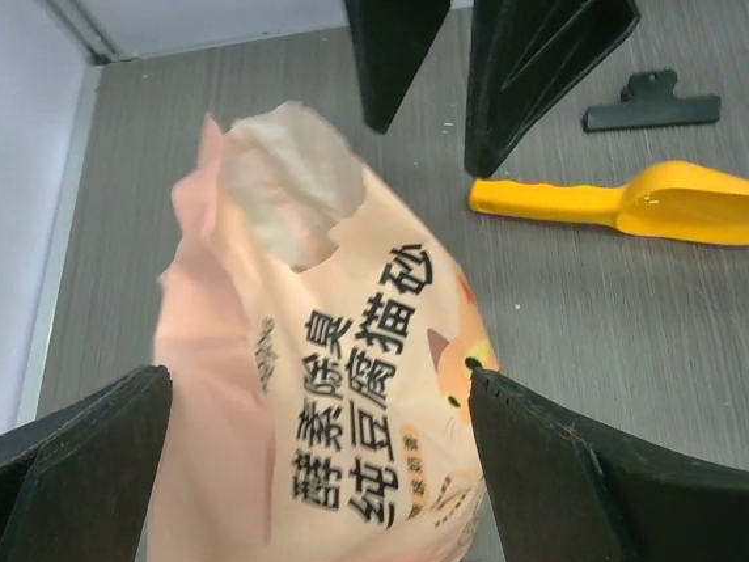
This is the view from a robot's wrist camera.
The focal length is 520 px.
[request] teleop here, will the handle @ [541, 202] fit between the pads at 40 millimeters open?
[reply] Yes
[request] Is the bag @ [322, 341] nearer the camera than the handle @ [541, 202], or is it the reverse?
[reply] It's the bag.
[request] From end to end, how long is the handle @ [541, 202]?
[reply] About 110 millimeters, I think.
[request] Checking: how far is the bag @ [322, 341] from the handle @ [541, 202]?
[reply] Best guess: 247 millimeters.
